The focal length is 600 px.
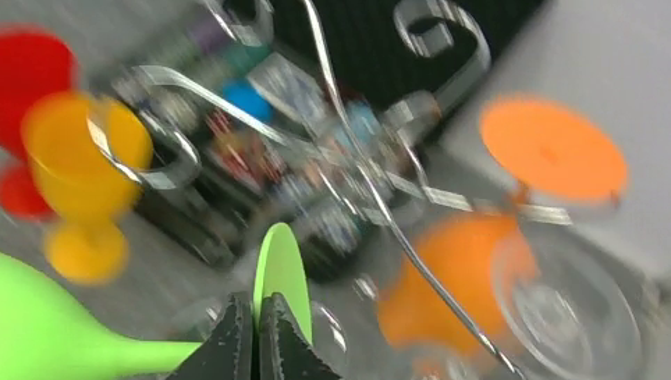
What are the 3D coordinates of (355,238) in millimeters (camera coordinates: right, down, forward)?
(18, 48, 594)

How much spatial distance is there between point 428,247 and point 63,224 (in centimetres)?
36.1

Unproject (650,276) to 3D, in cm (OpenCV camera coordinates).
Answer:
(39.5, 11.1, 80.3)

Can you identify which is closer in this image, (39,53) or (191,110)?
(39,53)

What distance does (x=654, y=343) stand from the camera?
73.8cm

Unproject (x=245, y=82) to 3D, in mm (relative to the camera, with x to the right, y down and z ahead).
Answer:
(-101, -118, 670)

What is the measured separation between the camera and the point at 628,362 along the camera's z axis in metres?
0.705

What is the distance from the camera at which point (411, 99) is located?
2.321ft

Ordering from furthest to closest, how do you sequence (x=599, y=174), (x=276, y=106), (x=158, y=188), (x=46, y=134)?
(x=276, y=106) > (x=158, y=188) > (x=46, y=134) > (x=599, y=174)

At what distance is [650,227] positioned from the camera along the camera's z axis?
0.784m

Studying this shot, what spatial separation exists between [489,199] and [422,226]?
0.375ft

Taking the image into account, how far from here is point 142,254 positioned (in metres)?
0.571

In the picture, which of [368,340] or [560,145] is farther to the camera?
[368,340]

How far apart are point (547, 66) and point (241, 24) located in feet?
1.154

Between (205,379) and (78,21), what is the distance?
735 millimetres

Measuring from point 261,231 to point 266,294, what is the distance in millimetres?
455

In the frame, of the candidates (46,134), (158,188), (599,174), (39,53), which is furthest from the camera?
(158,188)

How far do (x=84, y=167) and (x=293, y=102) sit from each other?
263 mm

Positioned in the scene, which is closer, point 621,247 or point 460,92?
point 460,92

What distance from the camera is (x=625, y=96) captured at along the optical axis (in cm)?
69.9

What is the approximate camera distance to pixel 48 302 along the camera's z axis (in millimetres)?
165

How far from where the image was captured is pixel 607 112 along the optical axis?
28.18 inches

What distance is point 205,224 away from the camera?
0.597 m
